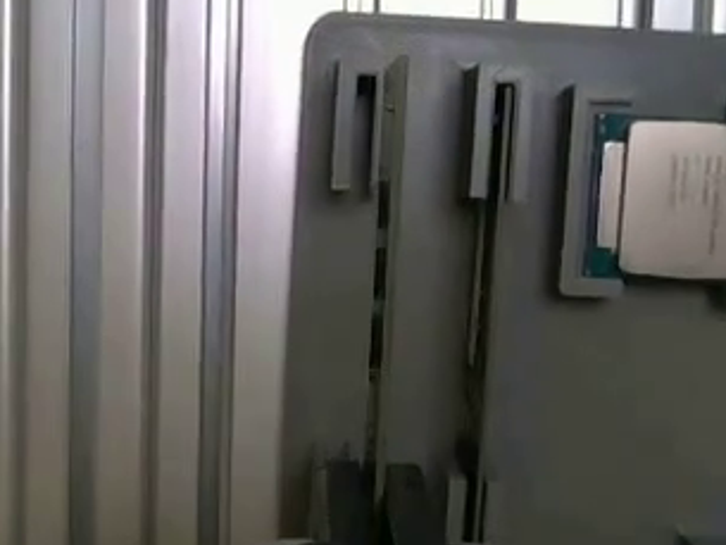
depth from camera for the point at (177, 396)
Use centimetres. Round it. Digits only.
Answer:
28
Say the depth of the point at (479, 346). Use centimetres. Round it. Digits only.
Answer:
27
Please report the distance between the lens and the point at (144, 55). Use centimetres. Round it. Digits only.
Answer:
27
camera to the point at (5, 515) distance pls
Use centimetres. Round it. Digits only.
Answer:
28
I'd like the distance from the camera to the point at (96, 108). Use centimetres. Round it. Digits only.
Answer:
27
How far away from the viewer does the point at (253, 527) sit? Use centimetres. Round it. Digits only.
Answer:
28
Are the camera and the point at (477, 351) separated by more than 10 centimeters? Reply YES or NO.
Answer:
YES
